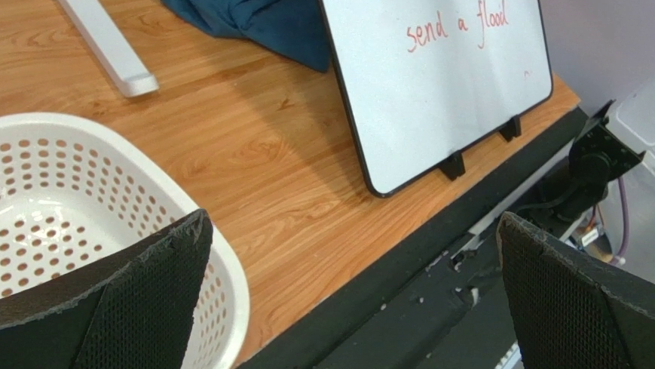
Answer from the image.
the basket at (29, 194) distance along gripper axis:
144 mm
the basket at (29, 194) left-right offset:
left 262 mm
